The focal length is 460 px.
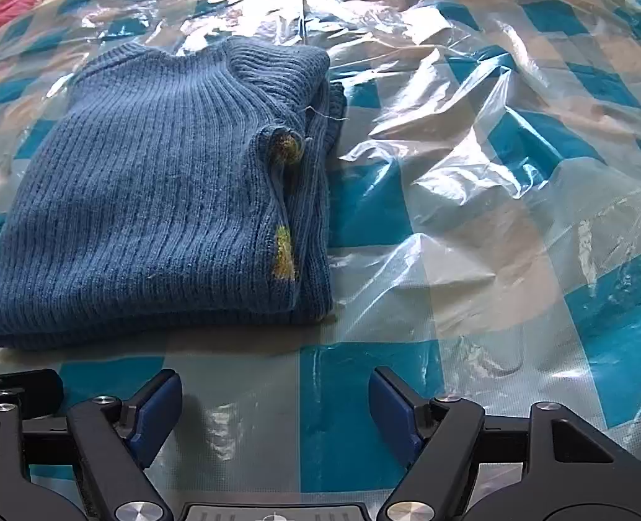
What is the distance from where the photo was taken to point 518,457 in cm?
8.3

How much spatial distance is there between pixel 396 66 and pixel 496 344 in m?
0.220

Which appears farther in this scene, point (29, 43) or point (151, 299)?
point (29, 43)

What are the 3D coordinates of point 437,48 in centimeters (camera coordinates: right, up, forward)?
(9.2, 16.0, 31.7)

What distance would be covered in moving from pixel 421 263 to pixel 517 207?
5.1 cm

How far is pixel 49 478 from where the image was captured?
0.132m

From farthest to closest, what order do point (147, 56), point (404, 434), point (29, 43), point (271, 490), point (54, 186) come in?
point (29, 43) > point (147, 56) > point (54, 186) > point (271, 490) > point (404, 434)

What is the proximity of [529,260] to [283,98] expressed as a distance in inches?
5.28

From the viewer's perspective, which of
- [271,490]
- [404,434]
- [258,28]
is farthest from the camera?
[258,28]

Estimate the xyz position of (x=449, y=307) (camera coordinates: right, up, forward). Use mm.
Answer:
(53, -19, 183)

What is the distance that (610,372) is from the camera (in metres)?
0.132

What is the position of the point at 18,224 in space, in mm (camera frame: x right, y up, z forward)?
(-148, 19, 192)

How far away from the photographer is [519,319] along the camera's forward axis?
169 millimetres

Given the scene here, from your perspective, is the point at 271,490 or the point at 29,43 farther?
the point at 29,43

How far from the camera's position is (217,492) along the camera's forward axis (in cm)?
14.5

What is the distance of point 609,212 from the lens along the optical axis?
0.519 ft

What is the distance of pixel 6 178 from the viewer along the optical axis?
0.924 feet

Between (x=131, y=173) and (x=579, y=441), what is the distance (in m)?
0.202

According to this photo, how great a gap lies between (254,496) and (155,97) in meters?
0.224

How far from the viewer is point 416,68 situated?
30.2 centimetres

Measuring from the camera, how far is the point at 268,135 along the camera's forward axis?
183 mm

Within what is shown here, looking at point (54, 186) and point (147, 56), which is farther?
point (147, 56)

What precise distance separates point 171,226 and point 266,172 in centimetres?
4.4
